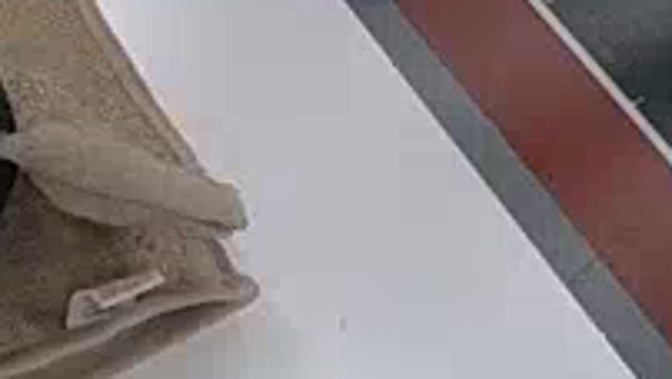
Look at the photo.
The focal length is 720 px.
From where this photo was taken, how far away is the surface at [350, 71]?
The surface at [350, 71] sits about 426 mm away.
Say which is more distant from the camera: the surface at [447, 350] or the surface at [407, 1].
The surface at [407, 1] lies farther out.
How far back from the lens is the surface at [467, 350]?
Approximately 352 mm.
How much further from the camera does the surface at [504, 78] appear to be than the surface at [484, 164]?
Around 357 mm, I think.
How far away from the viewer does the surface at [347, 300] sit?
Roughly 326 mm from the viewpoint.
